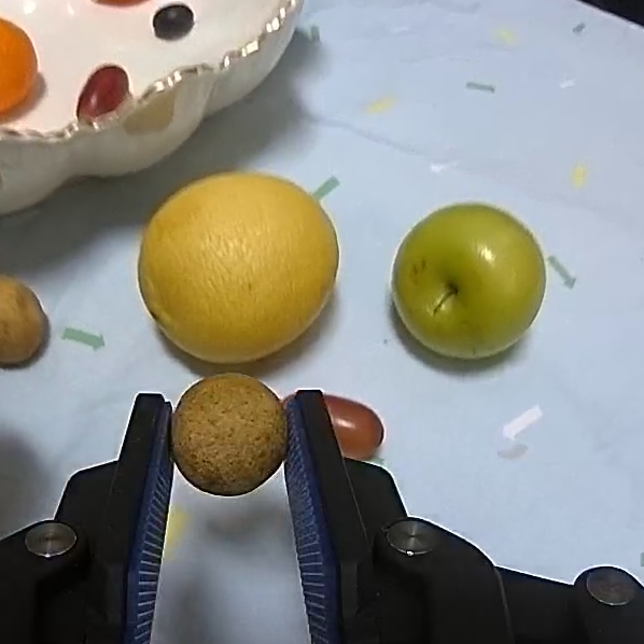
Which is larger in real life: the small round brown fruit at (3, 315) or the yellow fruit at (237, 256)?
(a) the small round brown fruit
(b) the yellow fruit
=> b
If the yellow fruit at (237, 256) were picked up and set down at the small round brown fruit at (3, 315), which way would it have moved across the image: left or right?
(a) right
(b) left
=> b
